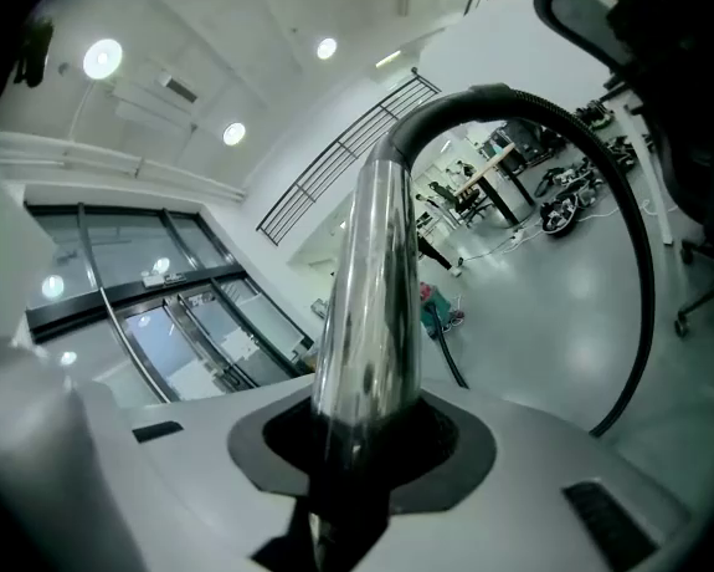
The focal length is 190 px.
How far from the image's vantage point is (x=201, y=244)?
323.8cm

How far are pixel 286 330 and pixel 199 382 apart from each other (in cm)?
195.2

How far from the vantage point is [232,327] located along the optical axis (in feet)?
8.278

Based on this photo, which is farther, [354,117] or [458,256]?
[354,117]

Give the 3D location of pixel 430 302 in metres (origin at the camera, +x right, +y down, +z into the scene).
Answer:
(0.610, 0.141, 1.495)

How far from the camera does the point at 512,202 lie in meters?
2.290

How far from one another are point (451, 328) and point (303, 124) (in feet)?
19.137

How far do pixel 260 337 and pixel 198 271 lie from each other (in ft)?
4.852

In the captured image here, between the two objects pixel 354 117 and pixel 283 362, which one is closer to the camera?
pixel 283 362

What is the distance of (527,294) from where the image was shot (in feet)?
3.329

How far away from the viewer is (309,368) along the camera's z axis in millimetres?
3101

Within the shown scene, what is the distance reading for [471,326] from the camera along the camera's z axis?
129.8 cm

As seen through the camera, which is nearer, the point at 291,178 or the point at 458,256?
the point at 458,256

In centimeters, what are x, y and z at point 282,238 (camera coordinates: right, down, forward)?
(-196.2, -125.2, 468.5)

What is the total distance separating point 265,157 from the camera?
170.76 inches

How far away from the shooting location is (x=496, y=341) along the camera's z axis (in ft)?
3.238

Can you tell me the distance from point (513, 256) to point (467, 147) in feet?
12.626
